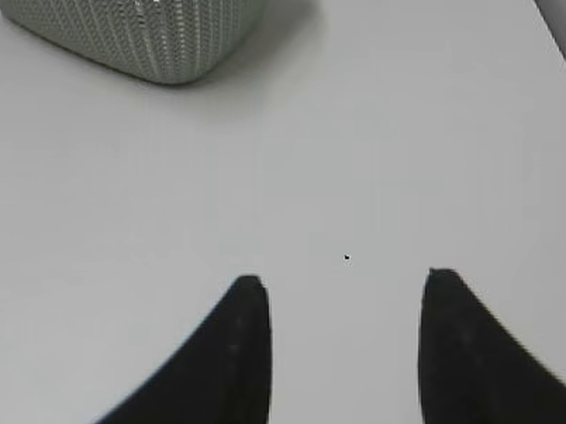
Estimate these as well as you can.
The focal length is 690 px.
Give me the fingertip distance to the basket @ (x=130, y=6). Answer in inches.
~13.2 in.
